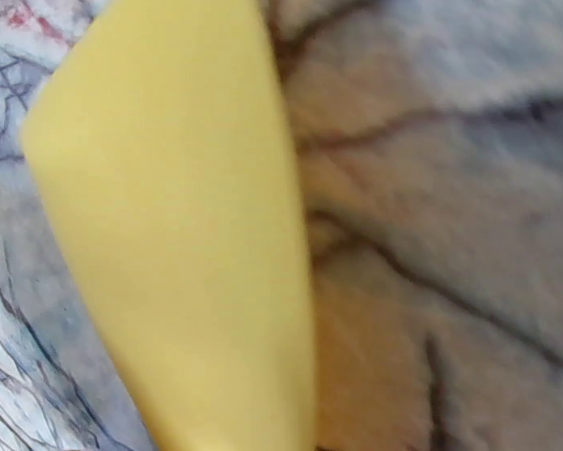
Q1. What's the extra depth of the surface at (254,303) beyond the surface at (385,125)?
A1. ~0.022 metres.

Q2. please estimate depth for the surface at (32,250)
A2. ~0.164 metres.

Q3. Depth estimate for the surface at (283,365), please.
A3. ~0.100 metres.

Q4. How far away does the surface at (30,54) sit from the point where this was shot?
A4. ~0.137 metres.

